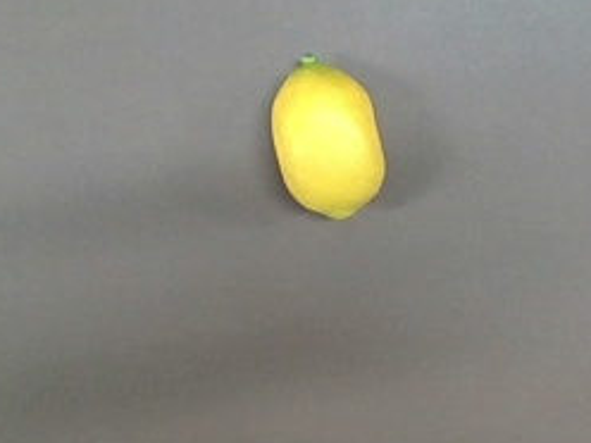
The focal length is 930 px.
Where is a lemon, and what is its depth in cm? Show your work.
Position in the image: (325, 129)
Edge pixels: (307, 57), (345, 217)
Apparent size = √((345 - 307)² + (217 - 57)²) = 164 px
Real size ≈ 9.4 cm
Depth = focal length × real size / apparent size = 930 × 9.4 / 164 = 53.3 cm
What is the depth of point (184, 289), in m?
0.579
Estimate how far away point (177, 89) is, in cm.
55.0
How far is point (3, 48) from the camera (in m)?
0.543
